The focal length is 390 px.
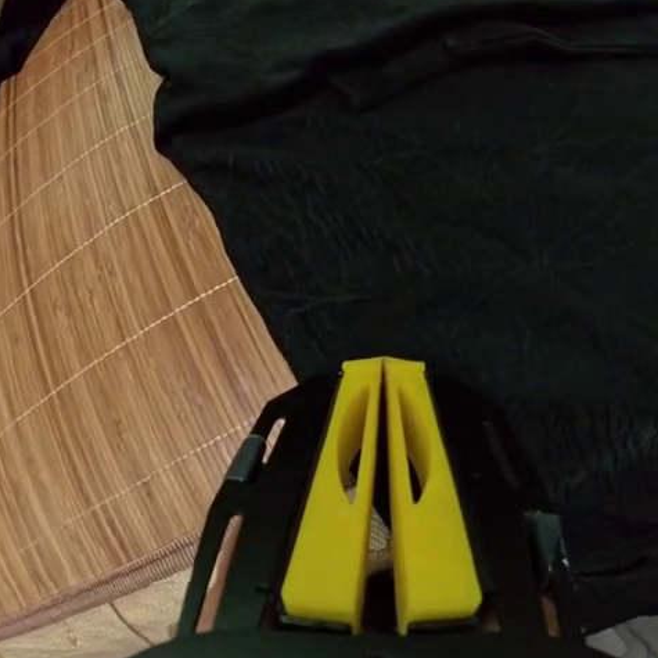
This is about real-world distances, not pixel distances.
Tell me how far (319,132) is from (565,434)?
21.4cm

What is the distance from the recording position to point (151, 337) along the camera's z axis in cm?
21.0

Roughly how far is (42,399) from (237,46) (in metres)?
0.255

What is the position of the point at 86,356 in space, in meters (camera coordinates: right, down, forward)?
(-0.147, 0.013, 0.212)

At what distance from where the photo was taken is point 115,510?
0.632ft

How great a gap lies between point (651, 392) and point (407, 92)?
0.738 ft

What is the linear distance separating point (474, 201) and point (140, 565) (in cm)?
27.7

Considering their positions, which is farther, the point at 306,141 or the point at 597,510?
the point at 306,141

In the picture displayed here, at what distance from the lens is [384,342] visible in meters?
0.189

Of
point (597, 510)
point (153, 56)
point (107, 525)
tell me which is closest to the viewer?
point (597, 510)

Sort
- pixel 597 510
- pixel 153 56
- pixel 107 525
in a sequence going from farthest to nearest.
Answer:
pixel 153 56, pixel 107 525, pixel 597 510

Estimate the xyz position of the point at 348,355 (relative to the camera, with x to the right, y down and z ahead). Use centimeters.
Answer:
(0.9, 1.3, 19.0)

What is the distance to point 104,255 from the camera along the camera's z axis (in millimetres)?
224

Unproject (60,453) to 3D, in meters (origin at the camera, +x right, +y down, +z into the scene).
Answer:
(-0.168, 0.071, 0.203)

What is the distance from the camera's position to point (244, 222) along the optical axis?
0.208 metres

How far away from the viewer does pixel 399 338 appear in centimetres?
18.8

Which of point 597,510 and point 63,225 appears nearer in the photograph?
point 597,510

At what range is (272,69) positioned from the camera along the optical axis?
0.685 ft

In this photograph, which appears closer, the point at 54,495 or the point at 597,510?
the point at 597,510

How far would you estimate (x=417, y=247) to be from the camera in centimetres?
19.5

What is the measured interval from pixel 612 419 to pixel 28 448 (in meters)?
0.352

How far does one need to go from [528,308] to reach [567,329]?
0.079 feet

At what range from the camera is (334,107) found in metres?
0.213
